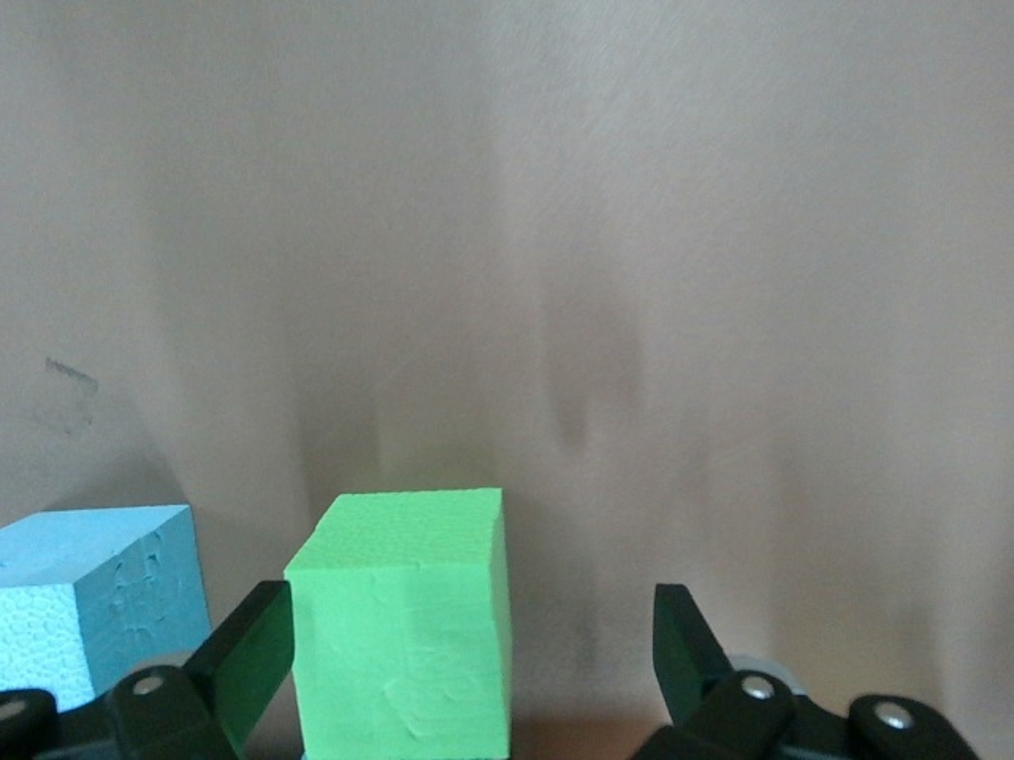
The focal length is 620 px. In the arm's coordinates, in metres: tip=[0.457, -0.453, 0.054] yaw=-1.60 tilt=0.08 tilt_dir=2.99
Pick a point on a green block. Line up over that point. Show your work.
Green block: pixel (403, 626)
Spot straight below the gripper: (474, 613)
Gap right in the image ≈ -0.019 m
Gap up in the image ≈ -0.003 m
Image right, in the arm's axes = (cos(yaw), sin(yaw)) = (cos(-1.60), sin(-1.60)) = (-0.029, -1.000)
Image up, in the arm's axes = (-sin(yaw), cos(yaw)) = (1.000, -0.029)
Move = gap right × image right + gap up × image up = -0.019 × (-0.029, -1.000) + (-0.003) × (1.000, -0.029) = (-0.002, 0.019) m
Target = tip + move = (0.457, -0.453) + (-0.002, 0.019) = (0.455, -0.434) m
Distance to move = √((-0.002)² + 0.019²) = 0.019 m
Already lined up (within 0.02 m)? 0.019 < 0.02, so yes
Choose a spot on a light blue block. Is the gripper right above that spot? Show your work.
Light blue block: pixel (94, 594)
Spot straight below the gripper: (474, 613)
Gap right in the image ≈ -0.111 m
Gap up in the image ≈ 0.002 m
Image right, in the arm's axes = (cos(yaw), sin(yaw)) = (cos(-1.60), sin(-1.60)) = (-0.029, -1.000)
Image up, in the arm's axes = (-sin(yaw), cos(yaw)) = (1.000, -0.029)
Move = gap right × image right + gap up × image up = -0.111 × (-0.029, -1.000) + 0.002 × (1.000, -0.029) = (0.005, 0.111) m
Target = tip + move = (0.457, -0.453) + (0.005, 0.111) = (0.462, -0.342) m
Distance to move = √(0.005² + 0.111²) = 0.111 m
Lined up (within 0.02 m)? 0.111 ≥ 0.02, so no
